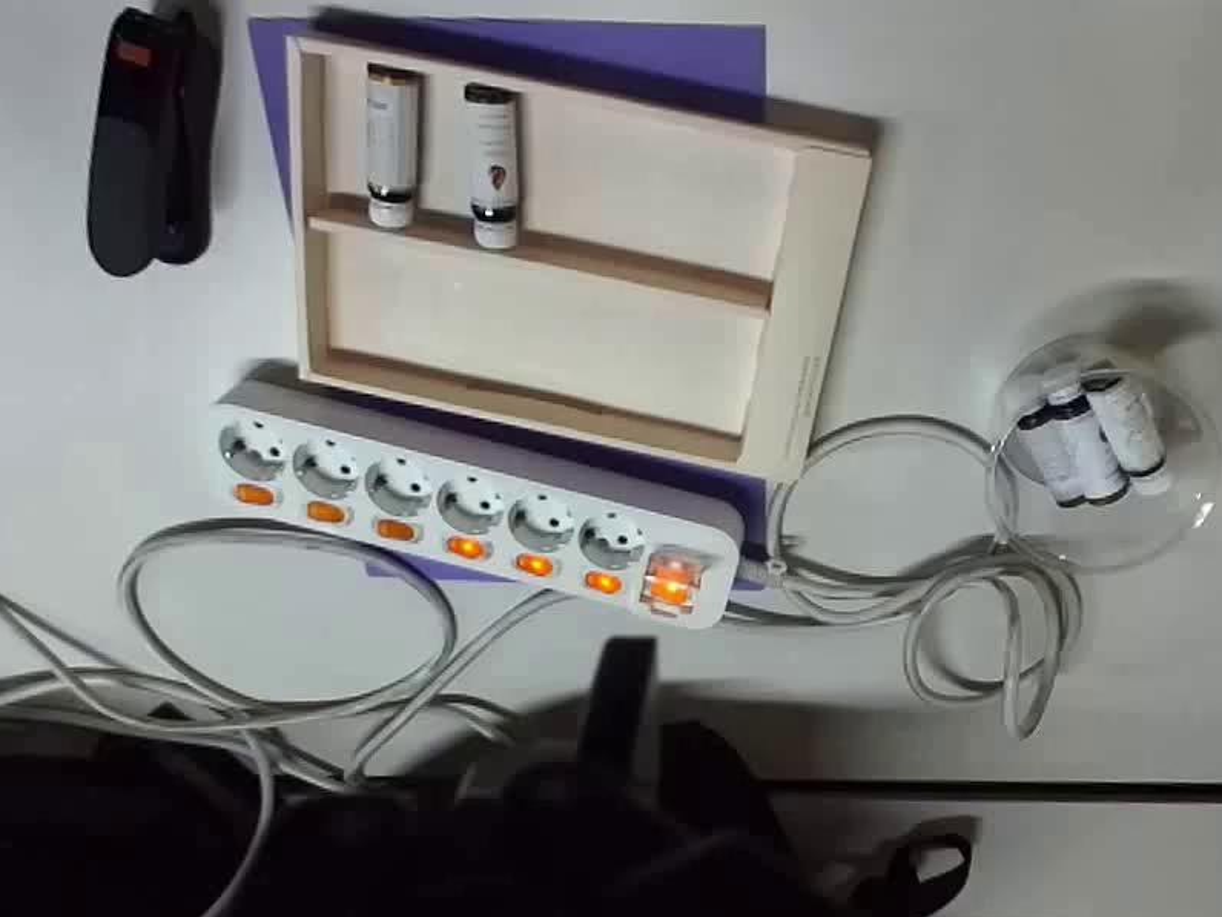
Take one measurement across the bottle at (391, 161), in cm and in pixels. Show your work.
Real span ≈ 8.0 cm
Edges: (390, 228), (393, 69)
Span in pixels = √((393 - 390)² + (228 - 69)²) = 159 px
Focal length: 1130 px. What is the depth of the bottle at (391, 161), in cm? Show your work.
Depth = focal length × real span / span in pixels = 1130 × 8.0 / 159 = 56.9 cm
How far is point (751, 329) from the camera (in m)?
0.636
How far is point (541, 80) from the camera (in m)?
0.564
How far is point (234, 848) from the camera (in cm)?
79.0
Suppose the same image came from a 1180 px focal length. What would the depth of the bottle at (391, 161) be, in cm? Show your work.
Depth = focal length × real span / span in pixels = 1180 × 8.0 / 159 = 59.4 cm
